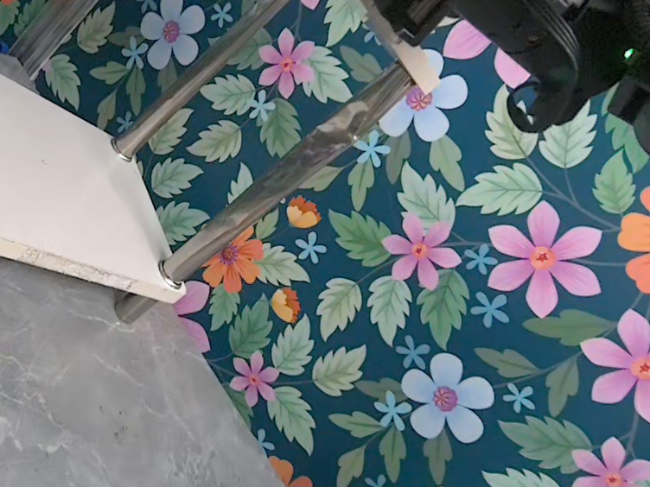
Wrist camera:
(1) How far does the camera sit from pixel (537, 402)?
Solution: Pixel (537, 402) is at a depth of 0.648 metres.
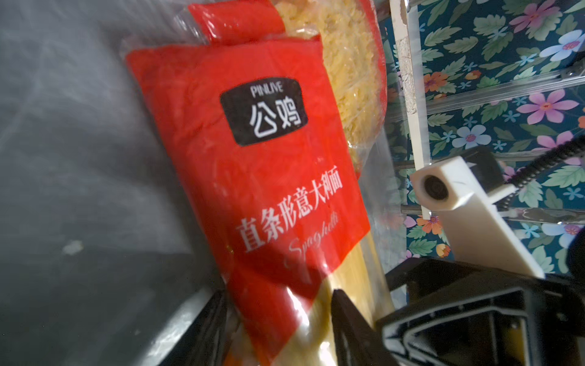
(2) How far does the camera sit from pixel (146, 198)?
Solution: Pixel (146, 198) is at a depth of 0.086 metres.
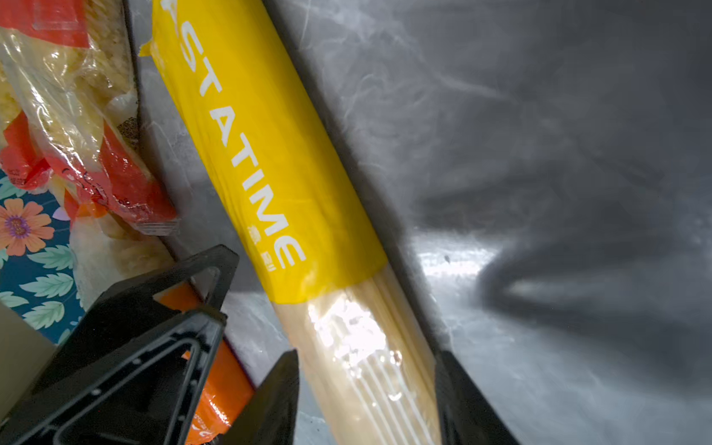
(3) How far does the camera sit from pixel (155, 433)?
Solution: Pixel (155, 433) is at a depth of 0.139 metres.
